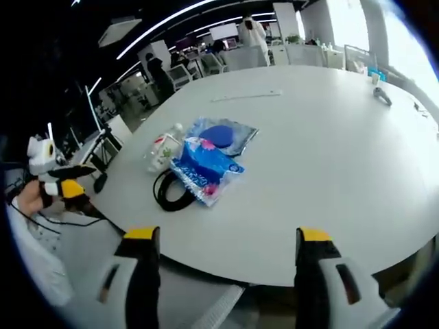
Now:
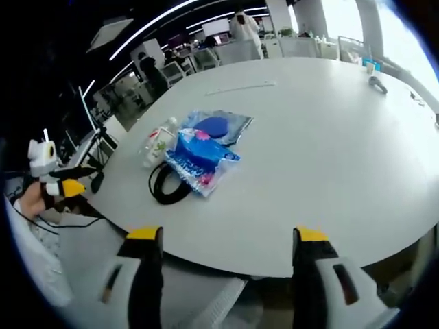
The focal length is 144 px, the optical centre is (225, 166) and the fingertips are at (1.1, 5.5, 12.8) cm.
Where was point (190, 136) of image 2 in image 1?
[196, 145]
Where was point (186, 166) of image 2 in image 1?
[191, 175]
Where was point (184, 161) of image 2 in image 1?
[189, 170]
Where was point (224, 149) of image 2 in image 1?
[229, 159]
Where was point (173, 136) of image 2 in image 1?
[179, 144]
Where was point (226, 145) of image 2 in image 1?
[231, 156]
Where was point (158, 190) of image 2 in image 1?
[162, 197]
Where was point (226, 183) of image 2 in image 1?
[230, 194]
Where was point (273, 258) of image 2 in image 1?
[273, 266]
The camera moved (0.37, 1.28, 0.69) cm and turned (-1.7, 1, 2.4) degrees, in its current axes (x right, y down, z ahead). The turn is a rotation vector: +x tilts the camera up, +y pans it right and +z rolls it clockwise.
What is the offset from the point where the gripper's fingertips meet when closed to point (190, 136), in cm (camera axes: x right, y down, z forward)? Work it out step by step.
In image 1: (196, 145)
Lens distortion: small
With the camera's turn undone = (196, 145) rotated by (1.7, -1, -2.4) degrees = (192, 142)
Shift in y = 142 - 136 = 6 px, too small to triangulate
Estimated depth ≈ 30.1 cm
Right of the camera ≈ -7.6 cm
Down from the camera ≈ -6.4 cm
Offset = (right, down, depth) - fingertips = (-7.6, -6.4, 30.1) - (1.1, 5.5, 12.8) = (-8.7, -11.9, 17.3) cm
Between the fingers? no
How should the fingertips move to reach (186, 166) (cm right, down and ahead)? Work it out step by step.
In image 1: (191, 175)
Lens distortion: small
With the camera's turn undone = (191, 175) rotated by (1.7, -1, -2.4) degrees = (189, 172)
Shift in y = 172 - 166 = 6 px, too small to triangulate
Estimated depth ≈ 27.5 cm
Right of the camera ≈ -7.7 cm
Down from the camera ≈ 0.1 cm
Offset = (right, down, depth) - fingertips = (-7.7, 0.1, 27.5) - (1.1, 5.5, 12.8) = (-8.8, -5.4, 14.7) cm
Between the fingers? no
